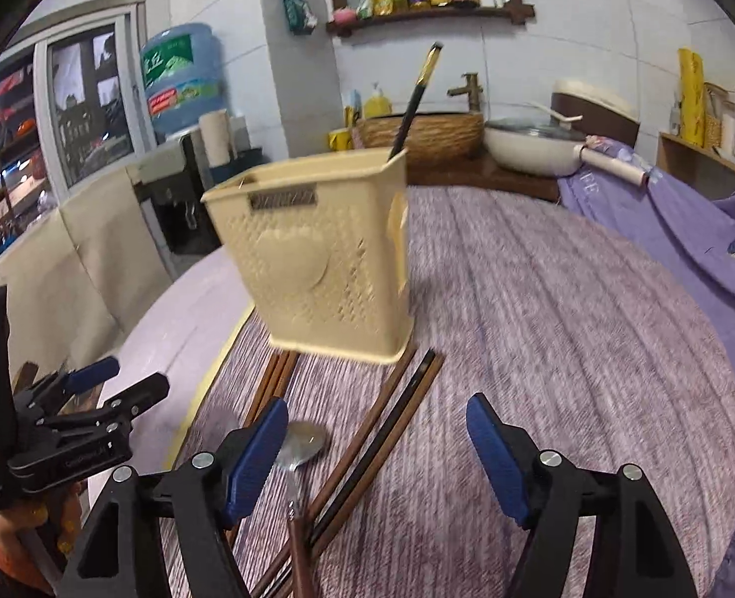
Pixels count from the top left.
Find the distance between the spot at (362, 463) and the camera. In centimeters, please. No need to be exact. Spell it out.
Eighteen centimetres

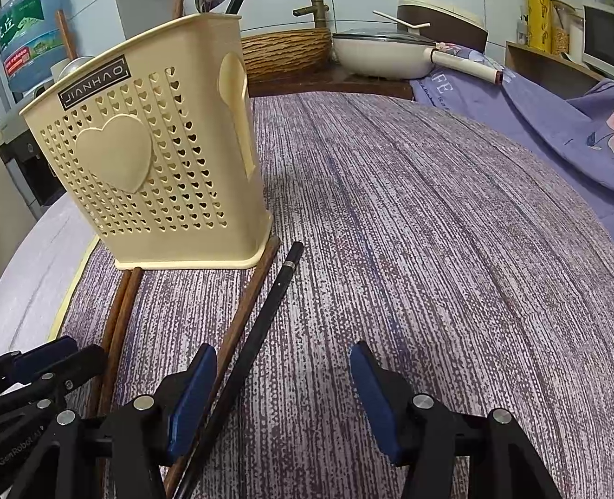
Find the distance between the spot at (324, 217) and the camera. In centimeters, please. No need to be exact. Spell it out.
Twenty-two centimetres

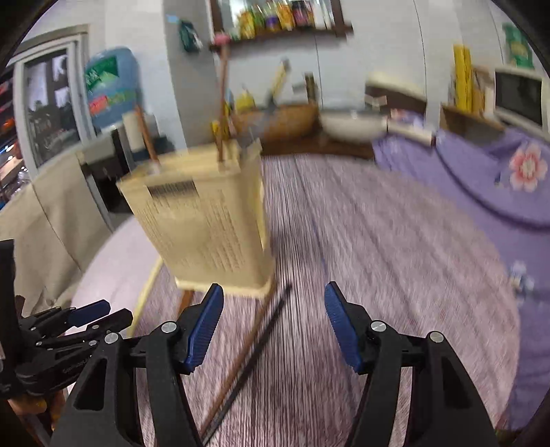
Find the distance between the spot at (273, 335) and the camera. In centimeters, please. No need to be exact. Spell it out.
Twenty centimetres

